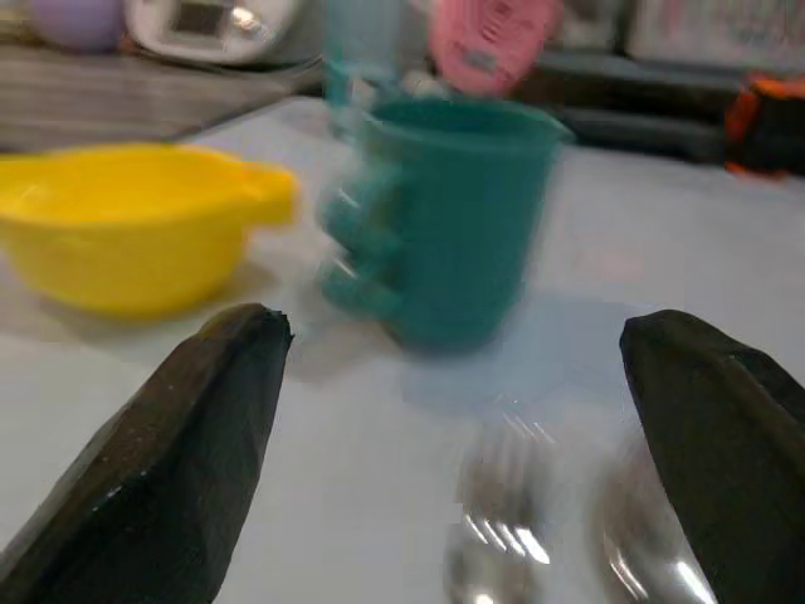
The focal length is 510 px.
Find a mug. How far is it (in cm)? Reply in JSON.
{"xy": [458, 219], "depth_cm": 17.4}
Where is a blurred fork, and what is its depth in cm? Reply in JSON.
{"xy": [497, 510], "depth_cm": 15.2}
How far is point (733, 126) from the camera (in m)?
0.519
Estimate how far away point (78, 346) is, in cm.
20.5
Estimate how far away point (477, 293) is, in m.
0.191
